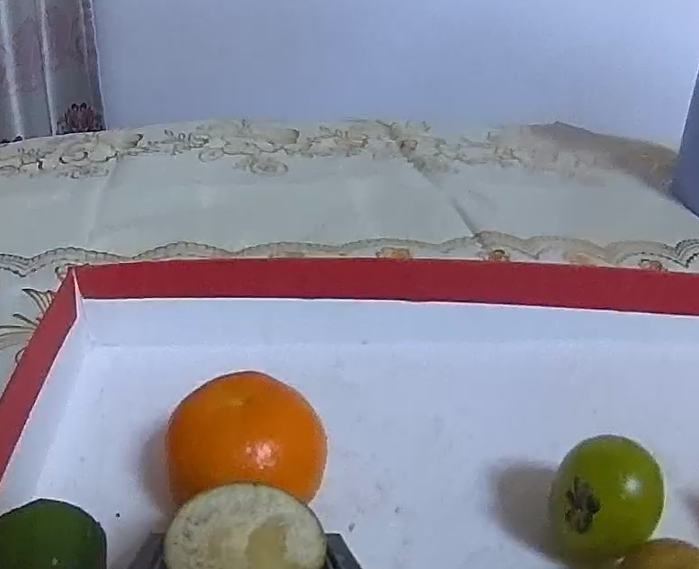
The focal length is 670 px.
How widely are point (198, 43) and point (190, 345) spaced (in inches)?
39.05

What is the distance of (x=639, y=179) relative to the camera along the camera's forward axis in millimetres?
505

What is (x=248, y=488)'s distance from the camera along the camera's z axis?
137 mm

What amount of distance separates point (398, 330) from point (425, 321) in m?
0.011

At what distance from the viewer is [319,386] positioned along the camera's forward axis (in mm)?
234

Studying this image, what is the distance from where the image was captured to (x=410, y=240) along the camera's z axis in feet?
1.168

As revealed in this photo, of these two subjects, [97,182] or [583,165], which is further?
[583,165]

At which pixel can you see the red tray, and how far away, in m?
(412,284), 0.256 m

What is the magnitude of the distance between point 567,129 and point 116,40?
86.6 cm

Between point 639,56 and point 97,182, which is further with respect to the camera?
point 639,56

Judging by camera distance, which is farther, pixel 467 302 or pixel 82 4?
pixel 82 4

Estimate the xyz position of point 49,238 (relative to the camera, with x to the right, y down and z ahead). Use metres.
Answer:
(-0.161, -0.029, 0.339)

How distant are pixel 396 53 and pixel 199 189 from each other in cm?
75.1

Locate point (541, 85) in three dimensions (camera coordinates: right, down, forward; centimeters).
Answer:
(31.7, -32.9, 103.5)

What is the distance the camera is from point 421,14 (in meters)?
1.019

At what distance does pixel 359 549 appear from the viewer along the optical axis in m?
0.173

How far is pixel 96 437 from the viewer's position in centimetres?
20.3

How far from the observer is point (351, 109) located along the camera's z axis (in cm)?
111.8
